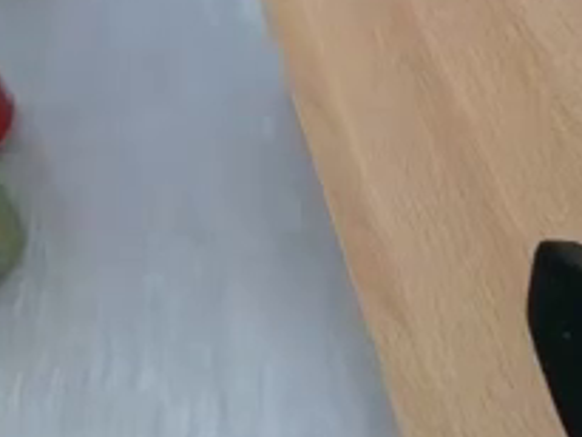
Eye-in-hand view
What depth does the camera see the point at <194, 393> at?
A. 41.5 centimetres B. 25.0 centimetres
A
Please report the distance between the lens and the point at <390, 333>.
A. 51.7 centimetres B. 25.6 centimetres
B
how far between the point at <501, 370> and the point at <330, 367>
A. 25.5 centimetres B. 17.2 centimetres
B
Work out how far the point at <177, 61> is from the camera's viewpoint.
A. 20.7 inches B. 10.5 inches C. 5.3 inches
A
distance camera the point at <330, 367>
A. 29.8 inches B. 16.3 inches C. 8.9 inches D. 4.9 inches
B
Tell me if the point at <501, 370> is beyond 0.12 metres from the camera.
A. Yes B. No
A
